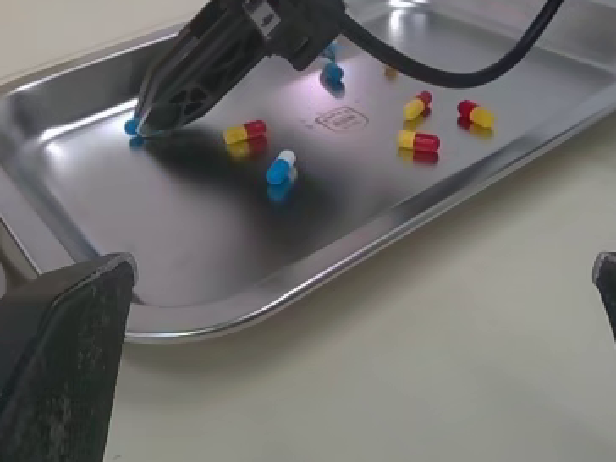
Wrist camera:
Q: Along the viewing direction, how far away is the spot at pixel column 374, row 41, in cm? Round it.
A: about 25 cm
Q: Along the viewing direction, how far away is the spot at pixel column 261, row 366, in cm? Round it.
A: about 20 cm
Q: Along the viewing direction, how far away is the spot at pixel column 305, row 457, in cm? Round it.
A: about 17 cm
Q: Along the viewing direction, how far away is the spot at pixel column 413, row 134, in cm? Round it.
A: about 28 cm
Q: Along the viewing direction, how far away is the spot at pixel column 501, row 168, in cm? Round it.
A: about 23 cm
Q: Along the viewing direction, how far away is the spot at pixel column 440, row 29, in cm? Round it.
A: about 37 cm
